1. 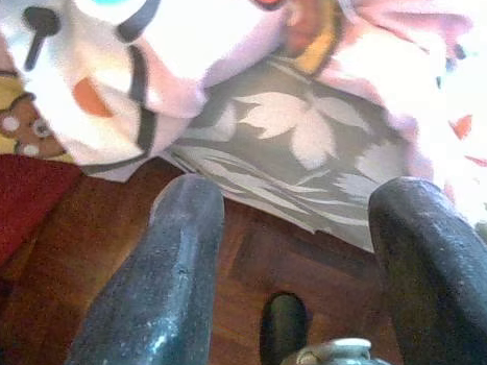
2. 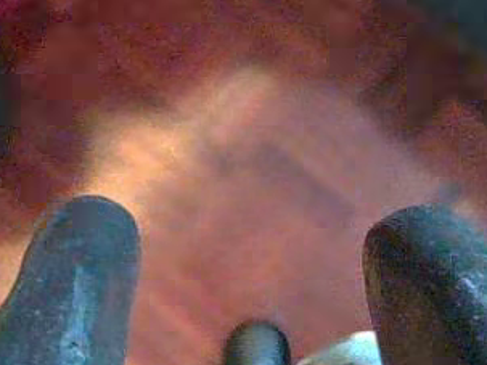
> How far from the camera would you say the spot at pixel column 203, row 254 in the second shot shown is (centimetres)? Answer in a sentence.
The spot at pixel column 203, row 254 in the second shot shown appears at a camera distance of 66.8 cm.
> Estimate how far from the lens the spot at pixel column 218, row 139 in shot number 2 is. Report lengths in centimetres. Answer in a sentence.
The spot at pixel column 218, row 139 in shot number 2 appears at a camera distance of 68.1 cm.
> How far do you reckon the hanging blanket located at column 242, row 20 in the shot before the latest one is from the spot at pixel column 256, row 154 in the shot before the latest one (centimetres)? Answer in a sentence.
Measured in 3D, the distance from the hanging blanket located at column 242, row 20 in the shot before the latest one to the spot at pixel column 256, row 154 in the shot before the latest one is 11.9 cm.
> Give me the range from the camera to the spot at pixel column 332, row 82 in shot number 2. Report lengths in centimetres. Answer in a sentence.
The picture puts the spot at pixel column 332, row 82 in shot number 2 at a depth of 69.1 cm.
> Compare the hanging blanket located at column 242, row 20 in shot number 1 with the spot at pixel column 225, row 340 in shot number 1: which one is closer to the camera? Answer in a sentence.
Depth-wise, of the hanging blanket located at column 242, row 20 in shot number 1 and the spot at pixel column 225, row 340 in shot number 1, the nearer is the hanging blanket located at column 242, row 20 in shot number 1.
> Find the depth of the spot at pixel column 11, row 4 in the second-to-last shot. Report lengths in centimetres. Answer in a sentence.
From where the picture was taken, the spot at pixel column 11, row 4 in the second-to-last shot is about 25.2 cm away.
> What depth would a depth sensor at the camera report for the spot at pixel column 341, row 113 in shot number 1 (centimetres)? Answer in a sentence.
The depth at the spot at pixel column 341, row 113 in shot number 1 is 26.6 cm.
